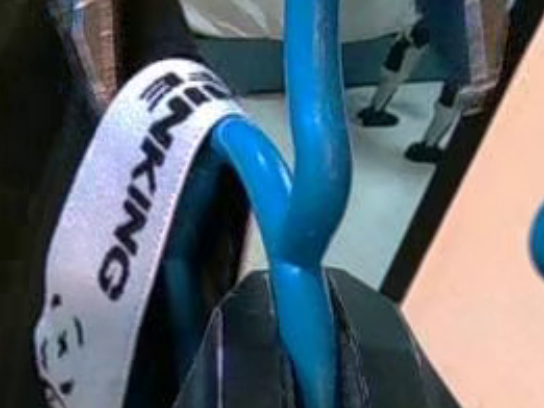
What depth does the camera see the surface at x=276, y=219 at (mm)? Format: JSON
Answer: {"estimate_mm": 93}
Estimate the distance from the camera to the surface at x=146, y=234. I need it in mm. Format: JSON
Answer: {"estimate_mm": 130}
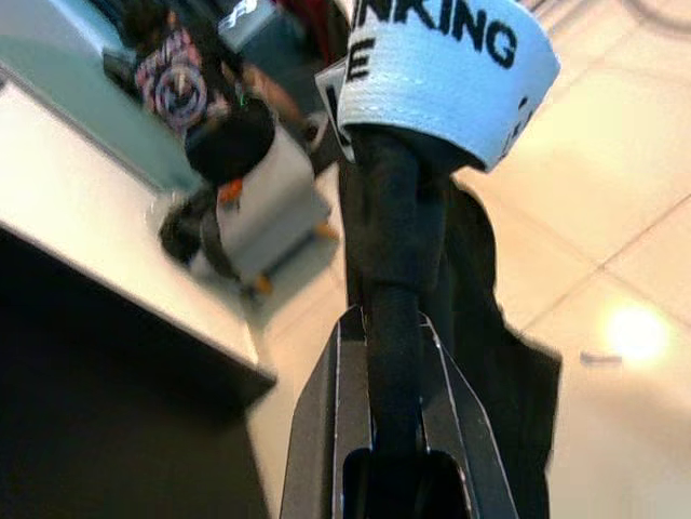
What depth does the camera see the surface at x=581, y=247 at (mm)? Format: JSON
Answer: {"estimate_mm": 1099}
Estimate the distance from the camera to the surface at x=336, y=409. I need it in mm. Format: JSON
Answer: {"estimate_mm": 70}
